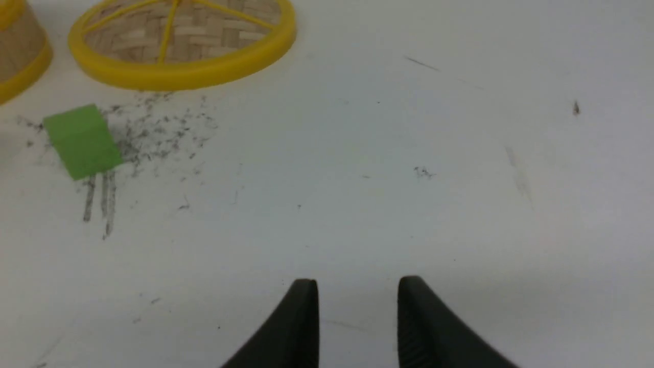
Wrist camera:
Check the photo: how much farther is pixel (309, 50) than pixel (280, 238)?
Options: 174 millimeters | 84 millimeters
Answer: 174 millimeters
What depth would a depth sensor at the camera report for pixel (177, 151)?
Options: 103 millimeters | 187 millimeters | 616 millimeters | 340 millimeters
Answer: 340 millimeters
Which one is more in the foreground, pixel (290, 280) or pixel (589, 30)?
Options: pixel (290, 280) | pixel (589, 30)
Answer: pixel (290, 280)
Now determine: pixel (427, 120) or pixel (206, 269), which is farther from the camera?
Options: pixel (427, 120) | pixel (206, 269)
Answer: pixel (427, 120)
